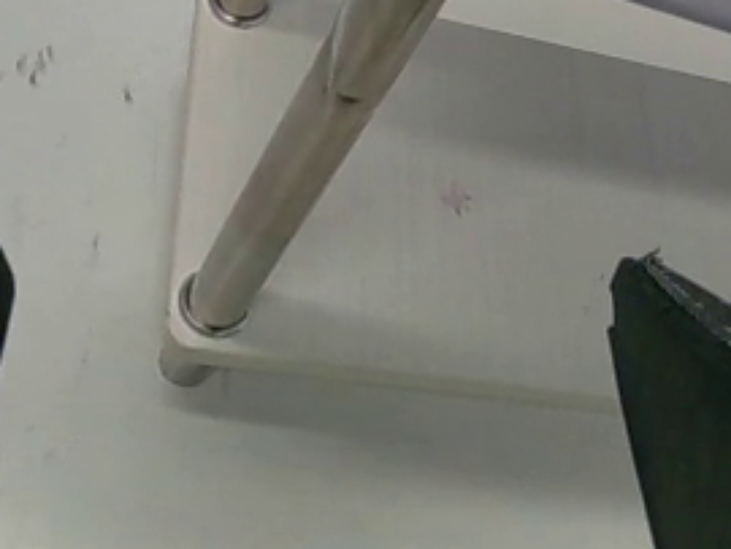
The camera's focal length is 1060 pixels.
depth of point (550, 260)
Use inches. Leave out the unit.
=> 19.8
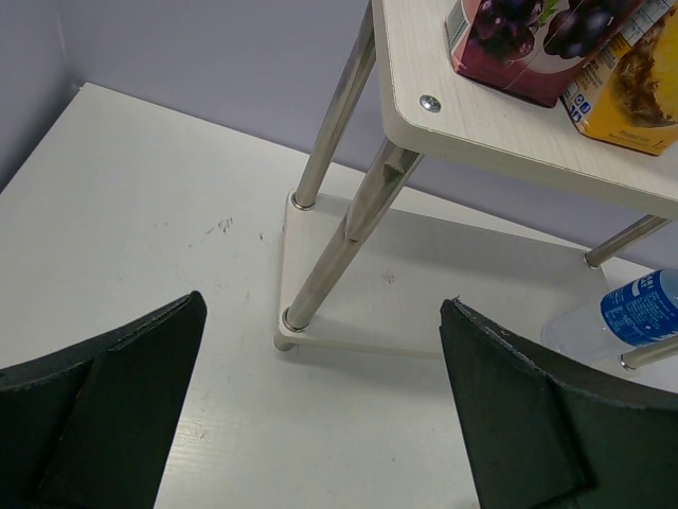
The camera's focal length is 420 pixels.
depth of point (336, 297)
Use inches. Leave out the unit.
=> 18.2
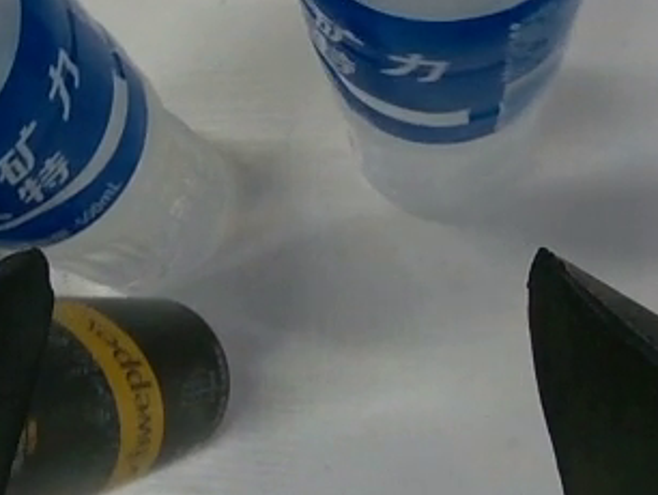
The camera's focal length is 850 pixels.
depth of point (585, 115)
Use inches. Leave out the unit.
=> 11.9
